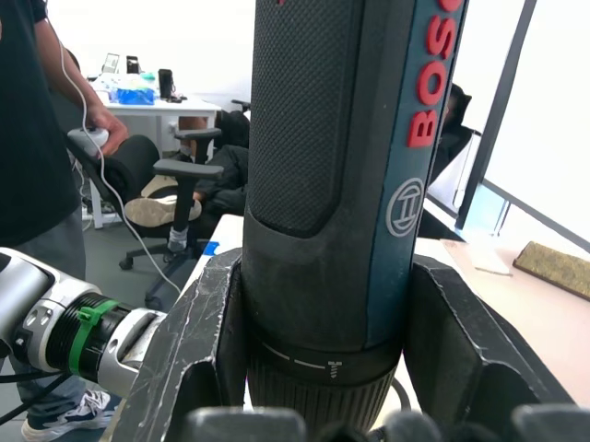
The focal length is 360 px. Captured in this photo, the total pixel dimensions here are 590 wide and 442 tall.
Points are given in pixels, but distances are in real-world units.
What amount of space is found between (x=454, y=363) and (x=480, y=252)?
64.3cm

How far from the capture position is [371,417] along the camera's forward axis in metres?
0.086

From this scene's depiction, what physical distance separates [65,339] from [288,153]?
0.823 feet

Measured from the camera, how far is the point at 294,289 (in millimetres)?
67

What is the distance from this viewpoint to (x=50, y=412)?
0.902 meters

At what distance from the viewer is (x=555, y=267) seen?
22.03 inches

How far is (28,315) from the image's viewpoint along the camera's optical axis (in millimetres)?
244

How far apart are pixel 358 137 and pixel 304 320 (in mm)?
35

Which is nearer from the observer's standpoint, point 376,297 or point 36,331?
point 376,297

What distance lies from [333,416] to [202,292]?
0.040 m

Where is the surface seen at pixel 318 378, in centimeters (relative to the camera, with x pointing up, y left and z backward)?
(-3.2, -0.4, -7.4)

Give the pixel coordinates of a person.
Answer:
[28,121]

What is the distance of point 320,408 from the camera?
0.077 m

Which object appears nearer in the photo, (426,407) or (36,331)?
(426,407)

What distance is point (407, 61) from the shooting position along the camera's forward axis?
5.5cm

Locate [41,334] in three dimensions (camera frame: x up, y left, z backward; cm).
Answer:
(-7.7, 16.9, -23.8)

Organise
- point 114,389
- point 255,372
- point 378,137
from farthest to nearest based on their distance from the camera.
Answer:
point 114,389 > point 255,372 > point 378,137

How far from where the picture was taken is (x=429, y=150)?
0.063 meters
